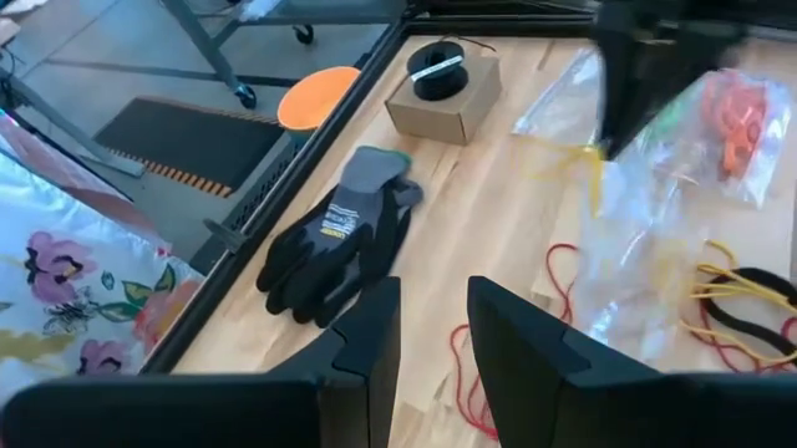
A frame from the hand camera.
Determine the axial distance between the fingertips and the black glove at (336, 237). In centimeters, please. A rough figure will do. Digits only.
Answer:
32
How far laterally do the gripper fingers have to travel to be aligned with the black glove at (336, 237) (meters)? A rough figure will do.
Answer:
0.08 left
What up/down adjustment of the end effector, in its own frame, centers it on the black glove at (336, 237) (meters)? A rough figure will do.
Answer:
0.11 down
